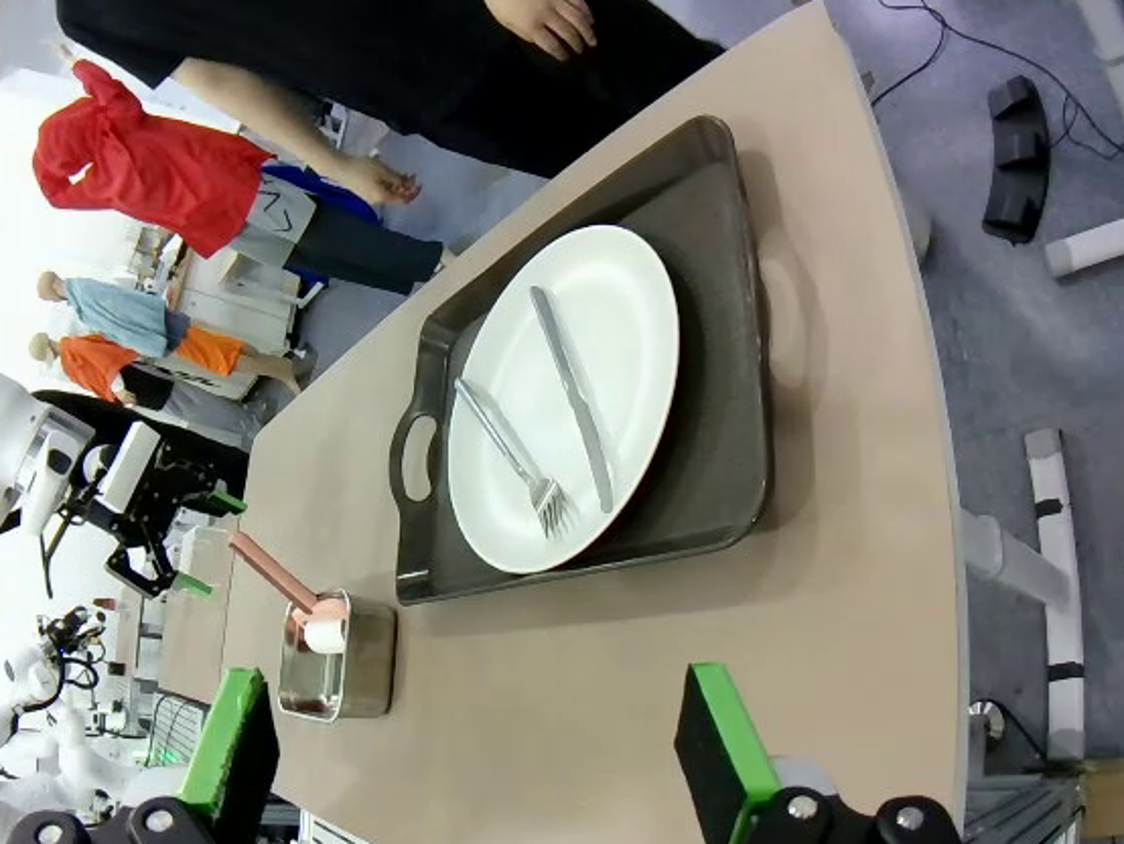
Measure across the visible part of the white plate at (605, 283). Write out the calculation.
True size ≈ 25.5 cm
Opposite edges: (496, 567), (630, 232)
Size in pixels = √((630 - 496)² + (567 - 232)²) = 361 px
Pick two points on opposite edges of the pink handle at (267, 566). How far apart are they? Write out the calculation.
True size ≈ 10.9 cm
Opposite edges: (231, 535), (314, 607)
Size in pixels = √((314 - 231)² + (607 - 535)²) = 110 px
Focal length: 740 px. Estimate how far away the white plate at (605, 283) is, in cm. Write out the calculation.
Distance from the camera = focal length · true size / size in pixels = 740 · 25.5 / 361 = 52.3 cm
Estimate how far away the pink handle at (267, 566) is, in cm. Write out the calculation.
Distance from the camera = focal length · true size / size in pixels = 740 · 10.9 / 110 = 73.3 cm
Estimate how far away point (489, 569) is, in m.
0.569
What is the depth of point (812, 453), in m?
0.355
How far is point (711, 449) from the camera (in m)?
0.410
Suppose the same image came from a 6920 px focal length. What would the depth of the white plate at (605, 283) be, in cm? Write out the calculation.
Distance from the camera = focal length · true size / size in pixels = 6920 · 25.5 / 361 = 488.8 cm
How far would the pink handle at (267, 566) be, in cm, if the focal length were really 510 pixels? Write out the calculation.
Distance from the camera = focal length · true size / size in pixels = 510 · 10.9 / 110 = 50.5 cm
